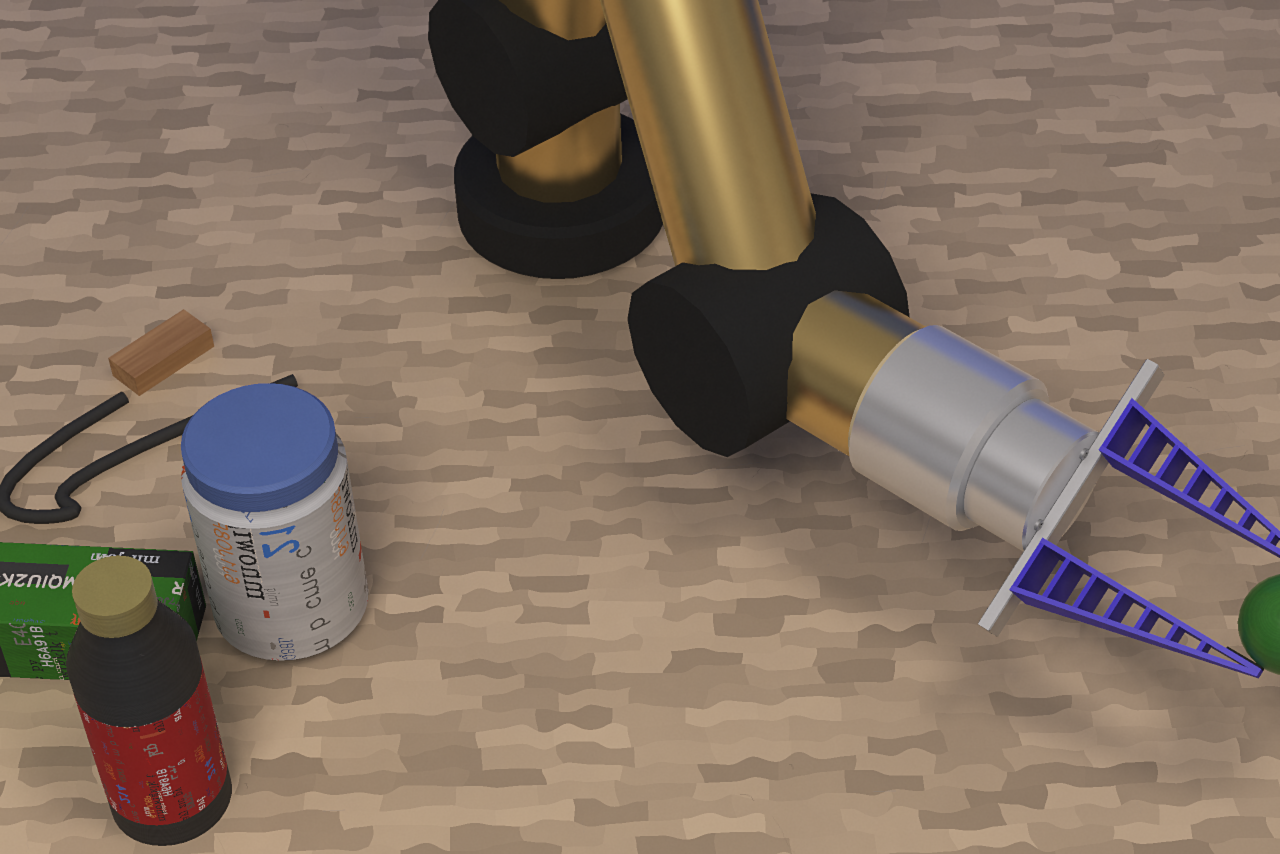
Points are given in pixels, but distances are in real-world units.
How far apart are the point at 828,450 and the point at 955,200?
7.77 inches

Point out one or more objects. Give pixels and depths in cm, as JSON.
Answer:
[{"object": "bottle", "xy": [145, 706], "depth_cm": 90.7}]

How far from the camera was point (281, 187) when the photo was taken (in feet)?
4.155

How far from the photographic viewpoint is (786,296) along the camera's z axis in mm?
989

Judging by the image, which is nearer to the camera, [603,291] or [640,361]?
[640,361]

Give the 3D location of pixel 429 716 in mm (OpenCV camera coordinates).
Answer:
(-91, 125, 1016)

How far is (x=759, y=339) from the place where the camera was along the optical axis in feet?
3.215

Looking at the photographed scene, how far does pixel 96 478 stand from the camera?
1119 mm

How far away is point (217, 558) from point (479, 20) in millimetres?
295

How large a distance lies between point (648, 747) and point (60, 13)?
0.639m

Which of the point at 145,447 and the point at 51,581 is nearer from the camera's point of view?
the point at 51,581

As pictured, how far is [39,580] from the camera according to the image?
3.357ft

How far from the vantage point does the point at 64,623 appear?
3.300 ft

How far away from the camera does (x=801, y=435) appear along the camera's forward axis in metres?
1.128

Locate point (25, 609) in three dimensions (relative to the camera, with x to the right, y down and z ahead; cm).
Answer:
(-26.4, 7.9, 101.2)

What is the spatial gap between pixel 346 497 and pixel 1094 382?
0.382 metres

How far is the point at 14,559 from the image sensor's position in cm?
103.2

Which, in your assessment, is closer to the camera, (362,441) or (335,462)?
(335,462)
